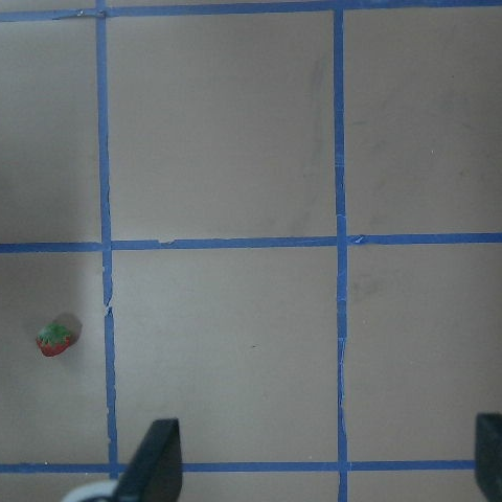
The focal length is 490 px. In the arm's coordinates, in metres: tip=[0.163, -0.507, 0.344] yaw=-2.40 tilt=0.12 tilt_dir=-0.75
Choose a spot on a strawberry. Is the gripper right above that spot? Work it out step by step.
Strawberry: at (54, 337)
Spot straight below the gripper: (307, 312)
Error right in the picture ~ -0.252 m
Error up in the picture ~ -0.016 m
Picture right, in the arm's axes = (cos(yaw), sin(yaw)) = (cos(-2.40), sin(-2.40)) = (-0.737, -0.675)
Picture up, in the arm's axes = (-sin(yaw), cos(yaw)) = (0.675, -0.737)
Move = error right * picture right + error up * picture up = -0.252 * (-0.737, -0.675) + (-0.016) * (0.675, -0.737) = (0.175, 0.182) m
Target = tip + move = (0.163, -0.507) + (0.175, 0.182) = (0.338, -0.325) m
Length of the move = sqrt(0.175**2 + 0.182**2) = 0.252 m
Lined up (within 0.02 m)? 0.252 >= 0.02, so no
